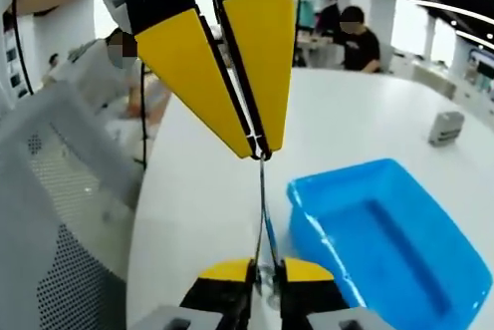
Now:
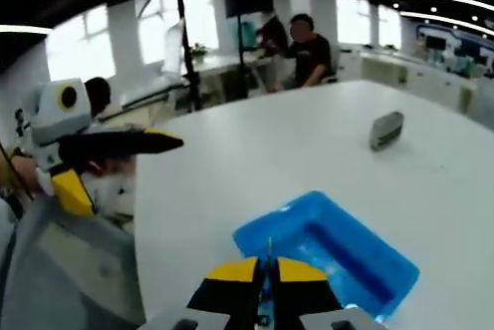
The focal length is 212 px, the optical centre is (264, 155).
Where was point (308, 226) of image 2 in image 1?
[368, 204]
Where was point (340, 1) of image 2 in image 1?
[399, 5]
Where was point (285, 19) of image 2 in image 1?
[341, 8]
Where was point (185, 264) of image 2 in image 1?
[203, 219]
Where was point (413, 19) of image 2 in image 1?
[468, 41]
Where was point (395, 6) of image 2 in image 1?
[453, 23]
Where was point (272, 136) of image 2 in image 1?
[327, 104]
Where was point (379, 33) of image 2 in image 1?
[433, 46]
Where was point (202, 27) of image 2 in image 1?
hidden
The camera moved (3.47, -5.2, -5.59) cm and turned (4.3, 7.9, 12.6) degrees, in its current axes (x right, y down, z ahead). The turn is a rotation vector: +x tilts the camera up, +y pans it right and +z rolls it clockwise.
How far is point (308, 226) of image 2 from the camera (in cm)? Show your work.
In image 1: (368, 204)
Lens distortion: too large to triangulate
Estimated depth ≈ 27.2 cm
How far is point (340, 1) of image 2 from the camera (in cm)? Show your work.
In image 1: (399, 5)
Lens distortion: too large to triangulate
Estimated depth ≈ 380.0 cm
